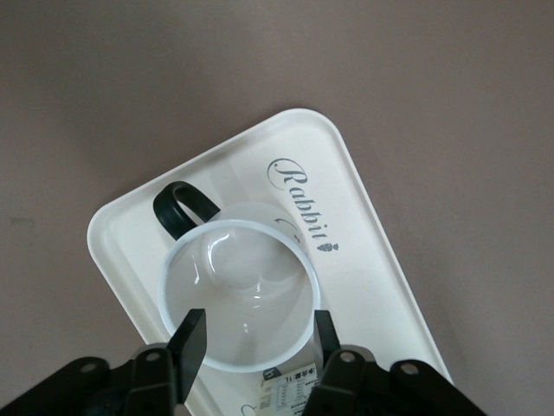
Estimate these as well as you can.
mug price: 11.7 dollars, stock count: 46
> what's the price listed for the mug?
11.7 dollars
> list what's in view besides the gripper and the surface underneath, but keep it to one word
tableware
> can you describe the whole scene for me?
a white mug with a dark handle sits on a white tray that has the word rabbit printed on it. there's a small printed label near the mug, and the tray rests on a plain brownish-grey surface. two black gripper fingers reach in from the bottom edge.
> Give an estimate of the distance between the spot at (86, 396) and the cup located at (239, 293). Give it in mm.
183
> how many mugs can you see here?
just one
